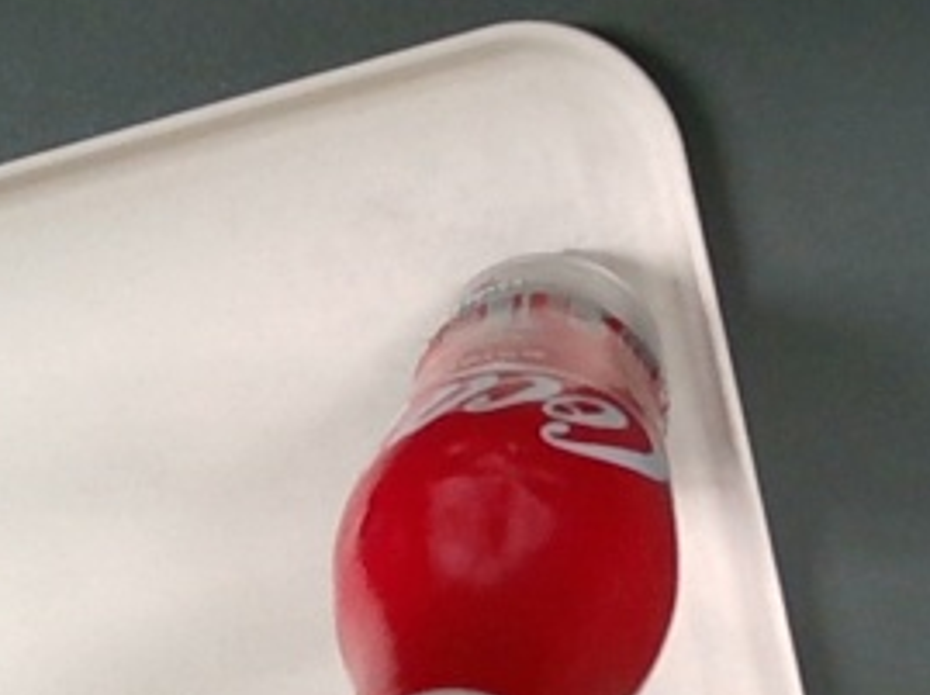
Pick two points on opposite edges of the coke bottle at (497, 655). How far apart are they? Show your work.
Actual size ≈ 3.8 cm
Opposite edges: (340, 640), (646, 671)
Size in the image = √((646 - 340)² + (671 - 640)²) = 308 px
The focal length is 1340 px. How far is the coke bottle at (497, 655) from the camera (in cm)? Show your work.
Depth = focal length · actual size / size in the image = 1340 · 3.8 / 308 = 16.5 cm
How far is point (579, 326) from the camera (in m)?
0.231
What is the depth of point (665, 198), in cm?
28.8
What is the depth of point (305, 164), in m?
0.299
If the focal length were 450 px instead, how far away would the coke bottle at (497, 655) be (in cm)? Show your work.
Depth = focal length · actual size / size in the image = 450 · 3.8 / 308 = 5.6 cm
